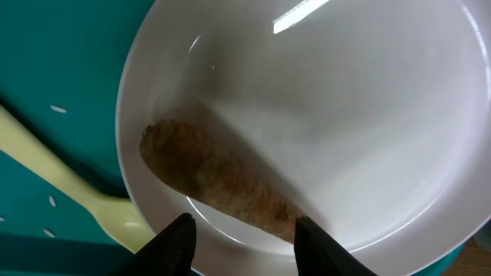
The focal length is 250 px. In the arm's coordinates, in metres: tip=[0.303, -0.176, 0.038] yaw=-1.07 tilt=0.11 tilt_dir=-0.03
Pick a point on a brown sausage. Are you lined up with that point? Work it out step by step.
Brown sausage: pixel (198, 168)
Spot straight below the gripper: (242, 203)
Offset right in the image: about -0.017 m
Offset up in the image: about 0.019 m
Image right, in the arm's axes = (cos(yaw), sin(yaw)) = (cos(-1.07), sin(-1.07)) = (0.480, -0.877)
Image up, in the arm's axes = (-sin(yaw), cos(yaw)) = (0.877, 0.480)
Move = offset right * image right + offset up * image up = -0.017 * (0.480, -0.877) + 0.019 * (0.877, 0.480) = (0.009, 0.024) m
Target = tip + move = (0.303, -0.176) + (0.009, 0.024) = (0.312, -0.152) m
Distance to move = sqrt(0.009^2 + 0.024^2) = 0.026 m
Lined up (within 0.02 m)? 0.026 >= 0.02, so no
